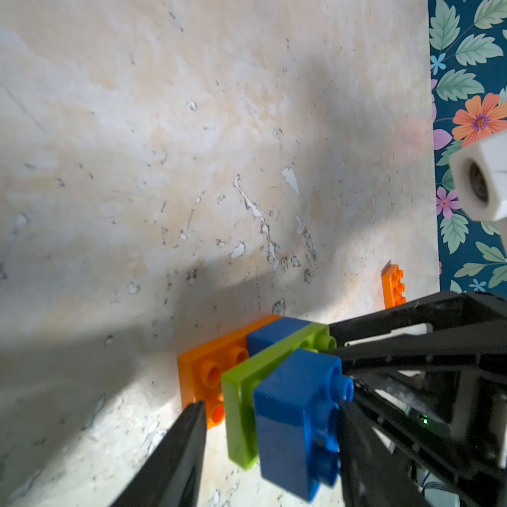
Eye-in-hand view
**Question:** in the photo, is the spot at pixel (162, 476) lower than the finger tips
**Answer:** Yes.

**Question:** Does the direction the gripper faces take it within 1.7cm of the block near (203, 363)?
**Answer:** no

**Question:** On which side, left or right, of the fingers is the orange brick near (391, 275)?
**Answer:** Right.

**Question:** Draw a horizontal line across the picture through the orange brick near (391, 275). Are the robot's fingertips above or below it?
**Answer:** In the picture, the robot's fingertips are below the orange brick near (391, 275).

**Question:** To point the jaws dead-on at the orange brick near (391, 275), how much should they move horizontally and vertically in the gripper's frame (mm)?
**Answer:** It's 129mm to the right and 72mm down.

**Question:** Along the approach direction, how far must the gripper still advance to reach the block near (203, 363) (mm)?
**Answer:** Still 24mm.

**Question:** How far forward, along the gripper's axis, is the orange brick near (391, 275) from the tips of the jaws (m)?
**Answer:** Roughly 0.208m.

